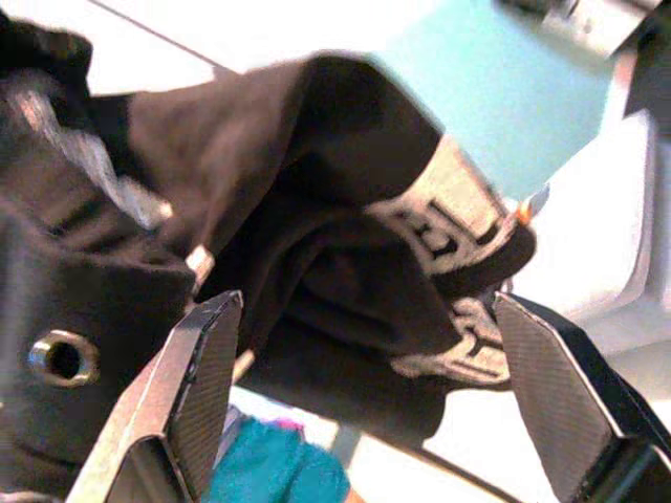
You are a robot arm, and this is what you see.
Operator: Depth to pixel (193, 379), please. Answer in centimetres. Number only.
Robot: 8
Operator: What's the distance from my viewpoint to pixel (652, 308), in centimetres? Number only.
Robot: 79
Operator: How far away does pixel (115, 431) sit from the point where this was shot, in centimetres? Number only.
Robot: 7
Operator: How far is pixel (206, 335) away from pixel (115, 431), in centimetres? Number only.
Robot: 2
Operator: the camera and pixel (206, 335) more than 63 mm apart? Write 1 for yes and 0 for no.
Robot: 1
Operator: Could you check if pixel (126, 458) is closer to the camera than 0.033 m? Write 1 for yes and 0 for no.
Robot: 0
